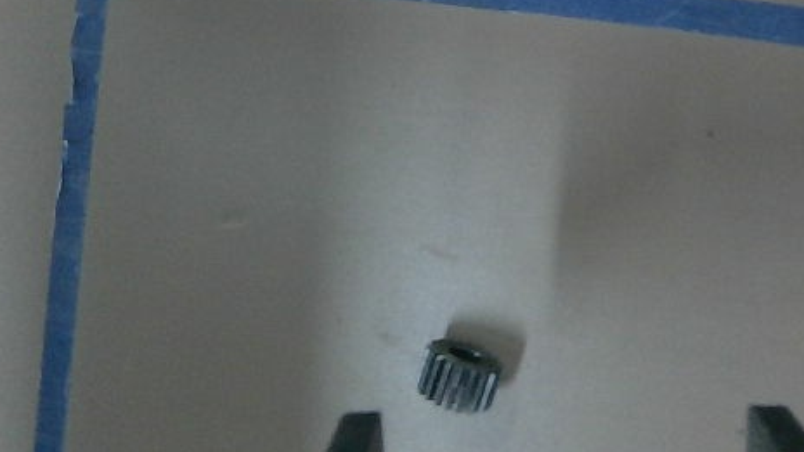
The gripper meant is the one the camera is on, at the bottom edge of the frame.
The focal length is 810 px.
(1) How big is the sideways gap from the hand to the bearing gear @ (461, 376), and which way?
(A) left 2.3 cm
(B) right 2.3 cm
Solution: (A)
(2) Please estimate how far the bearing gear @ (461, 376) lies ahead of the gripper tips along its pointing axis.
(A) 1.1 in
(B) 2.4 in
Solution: (B)
